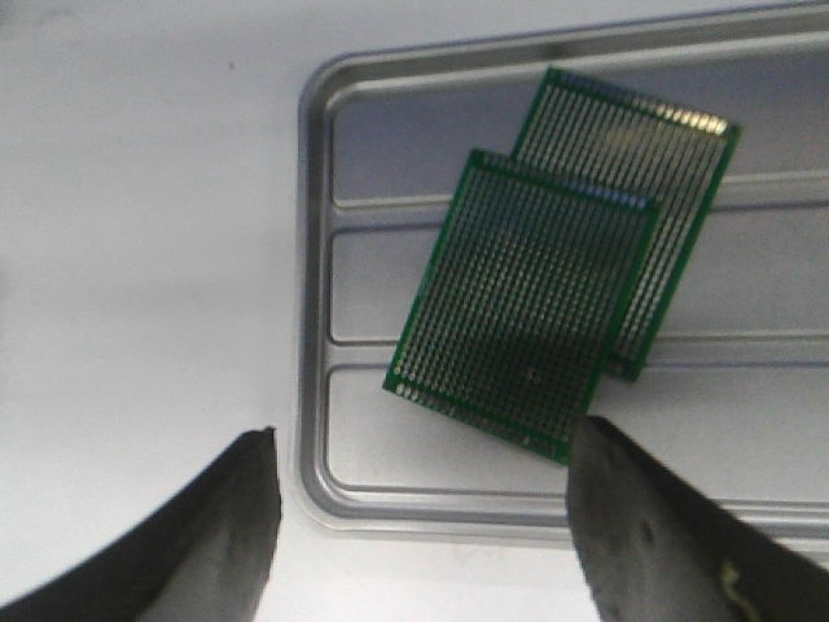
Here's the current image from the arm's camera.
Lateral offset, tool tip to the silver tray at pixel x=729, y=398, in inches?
right 3.4
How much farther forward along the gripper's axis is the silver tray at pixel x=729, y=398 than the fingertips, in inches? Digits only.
2.2
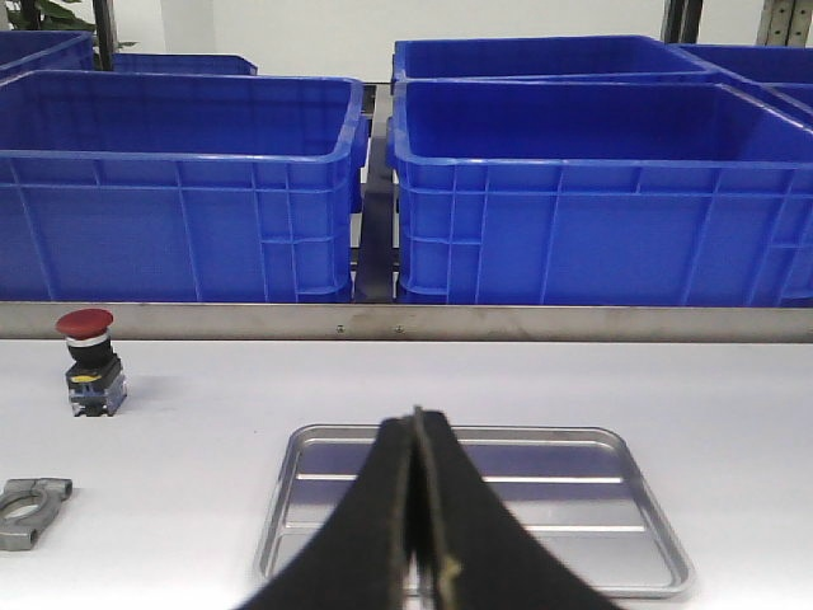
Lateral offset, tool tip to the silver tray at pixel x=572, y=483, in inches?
right 4.2
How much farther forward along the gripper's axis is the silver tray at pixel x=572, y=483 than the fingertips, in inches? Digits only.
9.3
